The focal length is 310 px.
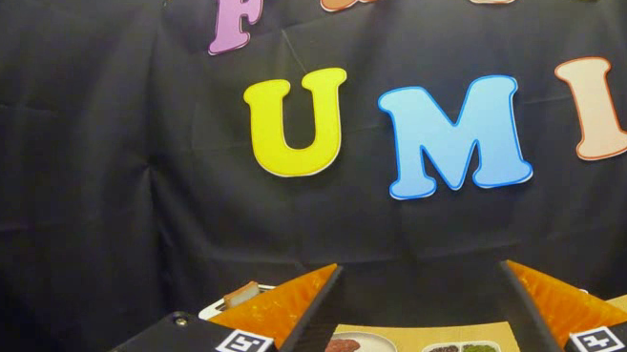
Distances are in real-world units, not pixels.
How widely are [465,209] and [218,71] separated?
0.842m

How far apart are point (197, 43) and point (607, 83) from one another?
1253mm

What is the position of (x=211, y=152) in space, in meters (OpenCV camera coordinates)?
(-0.314, -0.072, 0.911)

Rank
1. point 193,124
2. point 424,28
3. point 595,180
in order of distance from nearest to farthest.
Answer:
point 595,180, point 424,28, point 193,124

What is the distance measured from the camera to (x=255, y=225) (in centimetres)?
87.0

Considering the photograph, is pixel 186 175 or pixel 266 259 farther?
pixel 186 175

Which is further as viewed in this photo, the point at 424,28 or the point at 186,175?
the point at 186,175

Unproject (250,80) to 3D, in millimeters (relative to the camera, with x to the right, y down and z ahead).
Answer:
(-199, -303, 866)

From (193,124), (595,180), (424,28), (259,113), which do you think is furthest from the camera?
(193,124)

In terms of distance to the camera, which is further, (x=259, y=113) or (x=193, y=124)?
(x=193, y=124)

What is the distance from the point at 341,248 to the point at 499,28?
30.30 inches

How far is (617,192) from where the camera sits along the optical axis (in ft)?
1.591

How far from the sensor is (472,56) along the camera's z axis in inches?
24.87

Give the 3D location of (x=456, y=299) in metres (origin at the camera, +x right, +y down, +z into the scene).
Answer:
(0.328, 0.370, 0.676)

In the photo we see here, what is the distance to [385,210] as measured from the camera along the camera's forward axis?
73.7 centimetres

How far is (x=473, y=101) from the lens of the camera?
63.8cm

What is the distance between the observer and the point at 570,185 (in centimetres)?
54.8

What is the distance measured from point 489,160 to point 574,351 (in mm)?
679

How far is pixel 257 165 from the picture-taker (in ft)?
2.822

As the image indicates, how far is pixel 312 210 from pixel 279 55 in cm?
49.3

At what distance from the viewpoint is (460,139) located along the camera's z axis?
65.6 cm

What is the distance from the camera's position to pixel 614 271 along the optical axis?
48.9 centimetres

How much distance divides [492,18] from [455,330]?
2.936 ft
